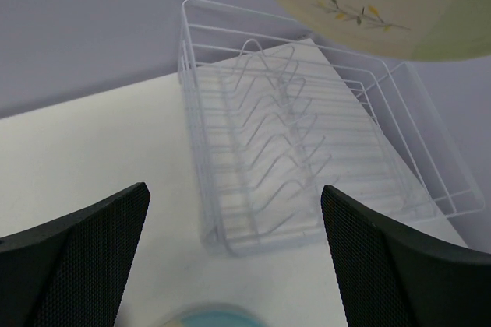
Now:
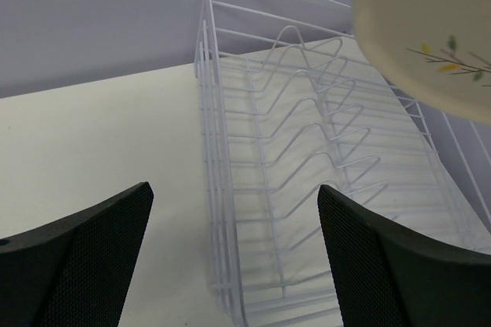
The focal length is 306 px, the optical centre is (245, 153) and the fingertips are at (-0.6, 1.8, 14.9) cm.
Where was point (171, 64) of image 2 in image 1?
[158, 74]
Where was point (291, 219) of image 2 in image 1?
[263, 189]
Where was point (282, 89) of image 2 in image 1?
[248, 88]
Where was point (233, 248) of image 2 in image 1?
[218, 213]
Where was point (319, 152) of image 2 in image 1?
[279, 136]
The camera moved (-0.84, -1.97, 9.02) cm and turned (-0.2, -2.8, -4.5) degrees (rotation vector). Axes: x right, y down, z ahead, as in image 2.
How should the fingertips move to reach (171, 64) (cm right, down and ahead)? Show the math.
Match in image 1: (158, 74)
Lens distortion: small
Without the rotation = (158, 74) rotated by (0.2, 2.8, 4.5) degrees = (180, 68)
Disparity in x = 180 - 171 = 9 px, too small to triangulate
Depth by eye ≈ 34.8 cm
Right of the camera = (x - centre x) × depth / focal length = (171 - 245) × 34.8 / 306 = -8.4 cm
Down from the camera = (y - centre y) × depth / focal length = (64 - 153) × 34.8 / 306 = -10.1 cm
Offset = (right, down, depth) - fingertips = (-8.4, -10.1, 34.8) - (-0.6, 1.8, 14.9) = (-7.8, -11.9, 19.9) cm
Between the fingers? no
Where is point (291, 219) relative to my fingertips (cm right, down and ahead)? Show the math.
Match in image 1: (263, 189)
Lens distortion: small
Without the rotation = (263, 189) rotated by (0.2, 2.8, 4.5) degrees = (275, 190)
Disparity in y = 190 - 219 = -29 px
Pixels from centre = 190 - 153 = 37 px
Depth = (focal length × move down - pixels from centre × move ahead) / disparity = (306 × (-1.97) - 37 × 9.02) / (-29) = (-602.82 - 333.74) / (-29) = -936.56 / (-29) = 32.3 cm
Right of the camera = (x - centre x) × depth / focal length = (291 - 245) × 32.3 / 306 = 4.9 cm
Down from the camera = (y - centre y) × depth / focal length = (219 - 153) × 32.3 / 306 = 7.0 cm
Offset = (right, down, depth) - fingertips = (4.9, 7.0, 32.3) - (-0.6, 1.8, 14.9) = (5.5, 5.2, 17.4) cm
Between the fingers? no
